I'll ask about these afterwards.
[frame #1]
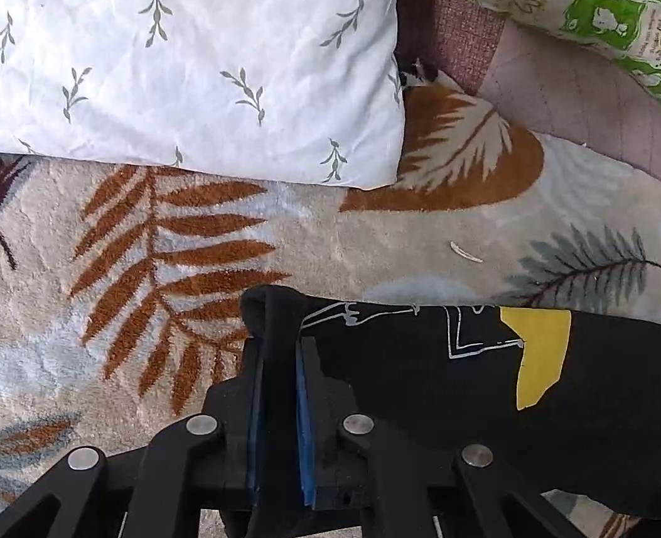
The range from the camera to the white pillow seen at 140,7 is 0.12 m.
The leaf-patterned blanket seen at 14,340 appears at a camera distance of 0.16 m.
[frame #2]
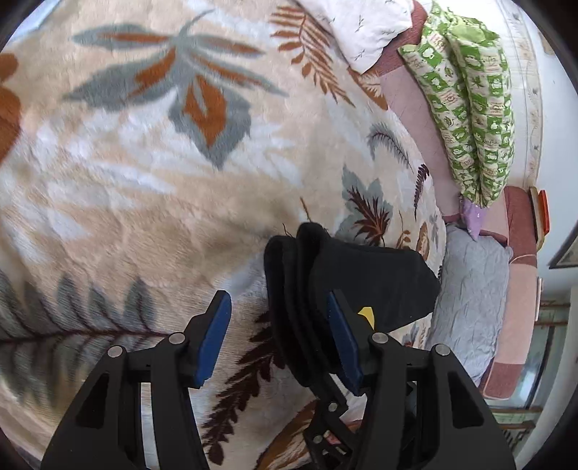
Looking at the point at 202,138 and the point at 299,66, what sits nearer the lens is the point at 202,138.
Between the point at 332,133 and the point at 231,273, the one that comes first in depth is the point at 231,273.
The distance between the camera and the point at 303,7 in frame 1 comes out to 0.14 m.
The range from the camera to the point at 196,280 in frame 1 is 0.19 m.
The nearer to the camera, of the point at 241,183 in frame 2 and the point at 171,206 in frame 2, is the point at 171,206 in frame 2.
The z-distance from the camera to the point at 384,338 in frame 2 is 0.07 m.
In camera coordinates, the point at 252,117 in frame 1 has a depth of 0.16 m.
